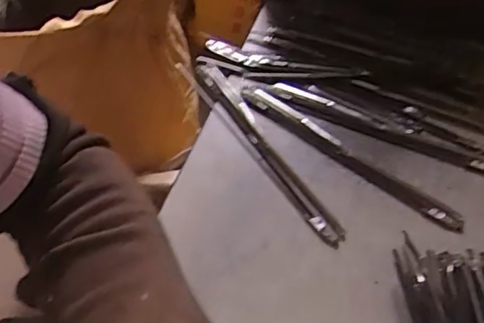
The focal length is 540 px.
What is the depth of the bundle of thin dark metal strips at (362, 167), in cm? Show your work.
Endpoints: (241, 88), (463, 228)
Physical size ~ 19.2 cm
Size in pixels = sqrt((463 - 241)**2 + (228 - 88)**2) = 262 px
Distance from the camera = focal length * physical size / size in pixels = 540 * 19.2 / 262 = 39.6 cm
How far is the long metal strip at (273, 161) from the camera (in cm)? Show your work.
Endpoints: (197, 65), (338, 244)
Physical size ~ 16.8 cm
Size in pixels = sqrt((338 - 197)**2 + (244 - 65)**2) = 228 px
Distance from the camera = focal length * physical size / size in pixels = 540 * 16.8 / 228 = 39.8 cm
